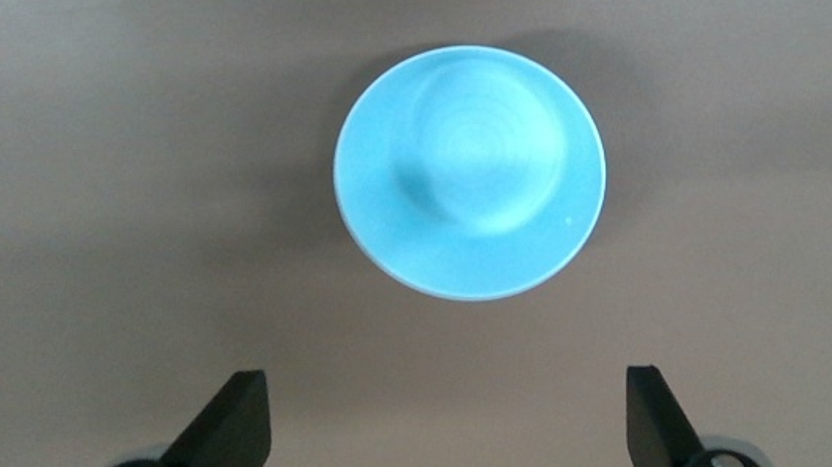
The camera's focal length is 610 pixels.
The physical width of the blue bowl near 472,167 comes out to 4.9 inches.
